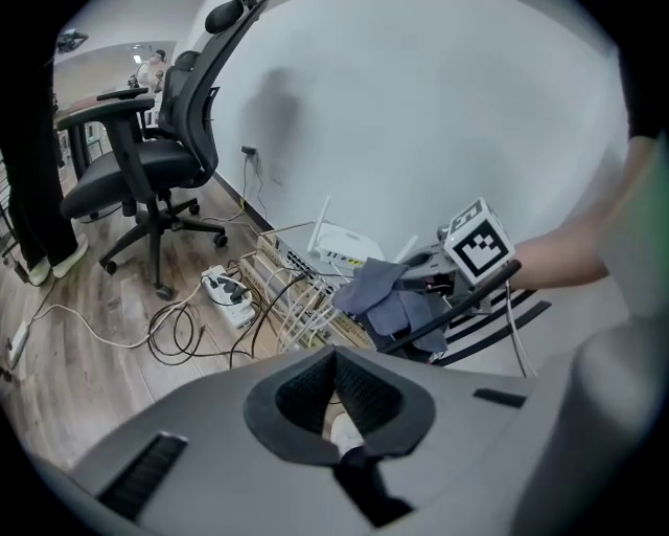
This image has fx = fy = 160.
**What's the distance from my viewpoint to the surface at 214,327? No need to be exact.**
19 inches.

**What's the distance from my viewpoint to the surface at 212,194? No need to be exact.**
39 inches.

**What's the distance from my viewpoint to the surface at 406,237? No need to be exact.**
18 inches.

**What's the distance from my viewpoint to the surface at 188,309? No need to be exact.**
19 inches.

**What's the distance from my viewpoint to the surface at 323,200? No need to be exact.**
22 inches.

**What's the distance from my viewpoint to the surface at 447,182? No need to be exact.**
13 inches.

